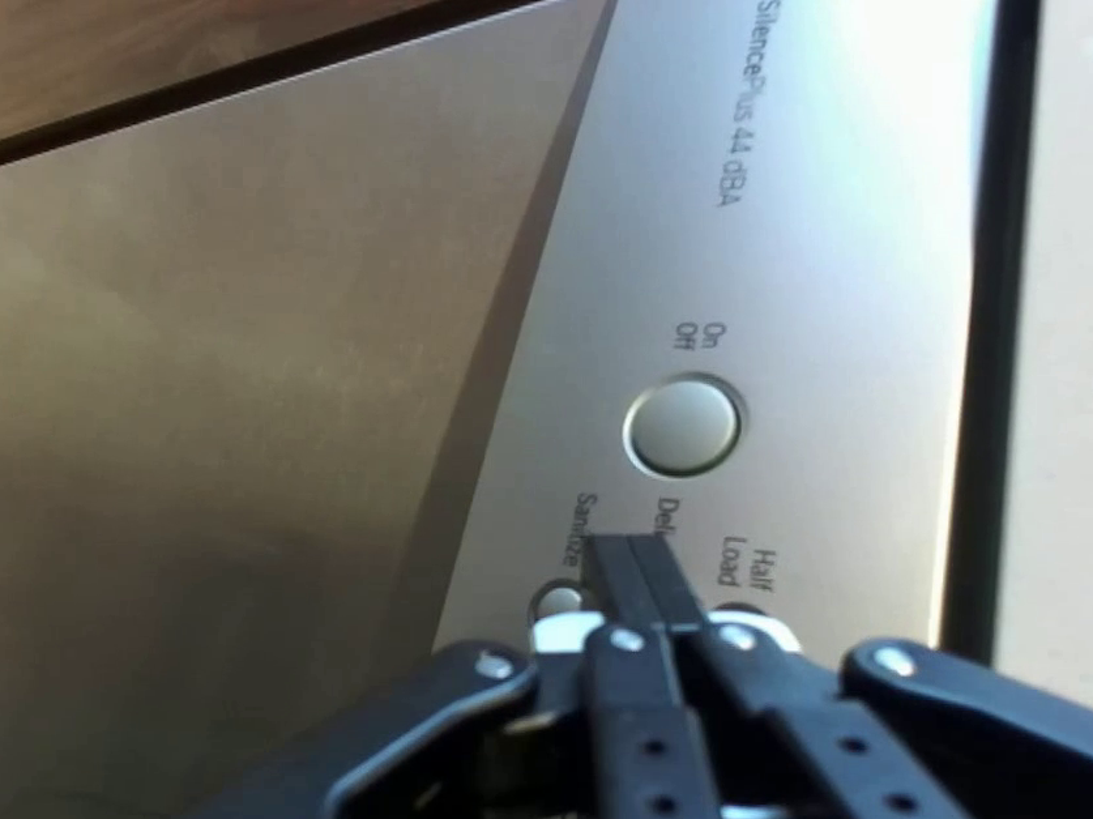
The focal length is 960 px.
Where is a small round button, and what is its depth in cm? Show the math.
Position in the image: (681, 429)
Endpoints: (628, 427), (738, 427)
Span in the image = 738 - 628 = 110 px
True span ≈ 2.2 cm
Distance from the camera = focal length * true span / span in the image = 960 * 2.2 / 110 = 19.2 cm
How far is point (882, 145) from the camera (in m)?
0.197
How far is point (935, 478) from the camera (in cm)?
16.7
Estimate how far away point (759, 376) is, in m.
0.190
